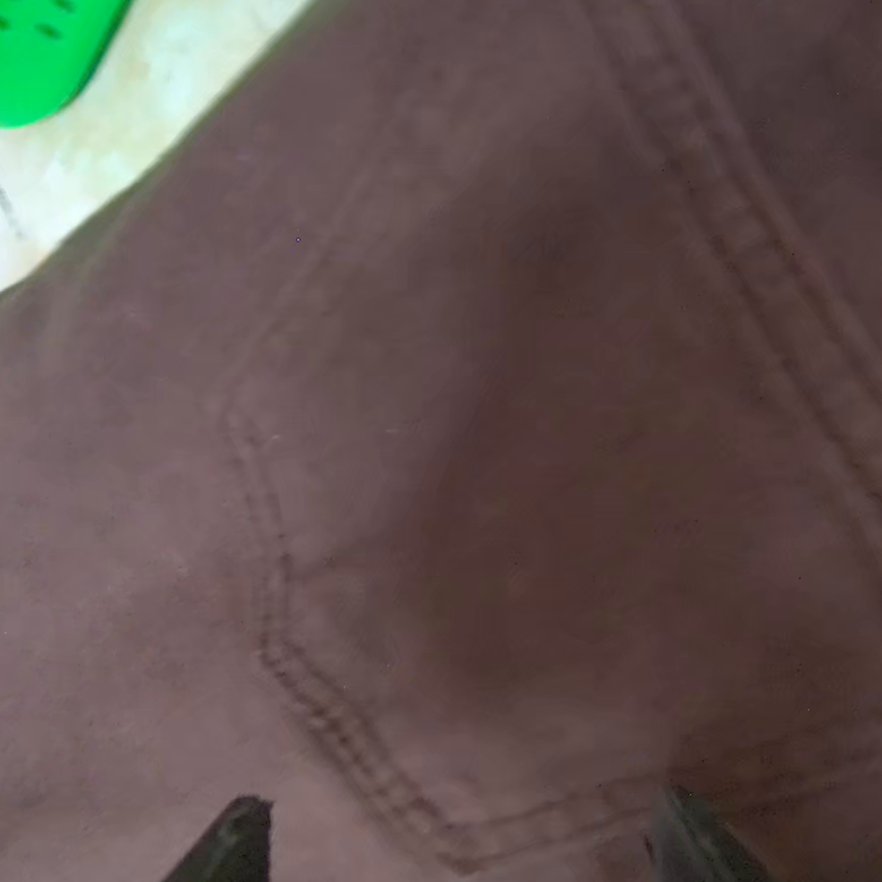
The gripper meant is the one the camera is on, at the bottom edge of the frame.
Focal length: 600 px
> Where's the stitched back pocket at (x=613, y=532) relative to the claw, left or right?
right
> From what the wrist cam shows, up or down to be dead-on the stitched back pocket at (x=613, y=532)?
up
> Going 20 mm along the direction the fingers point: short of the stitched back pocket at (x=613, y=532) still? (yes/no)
Yes.
